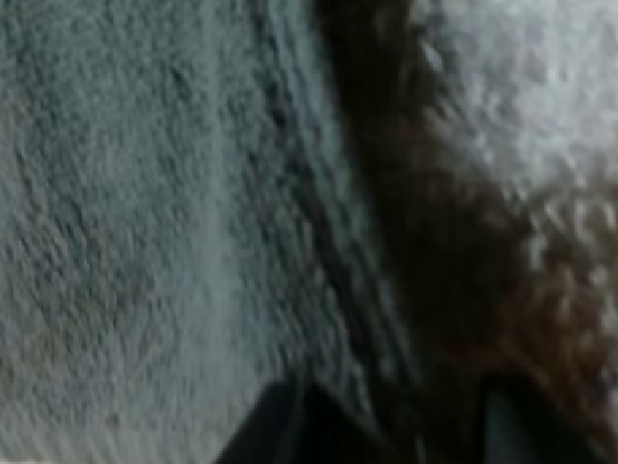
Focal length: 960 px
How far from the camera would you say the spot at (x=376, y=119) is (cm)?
10.9
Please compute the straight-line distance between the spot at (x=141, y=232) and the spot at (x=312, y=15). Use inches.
1.9
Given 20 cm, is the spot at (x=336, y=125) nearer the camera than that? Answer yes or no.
yes
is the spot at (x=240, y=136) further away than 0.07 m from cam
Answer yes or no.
yes
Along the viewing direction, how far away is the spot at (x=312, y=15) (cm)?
10.6
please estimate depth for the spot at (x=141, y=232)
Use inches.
5.5
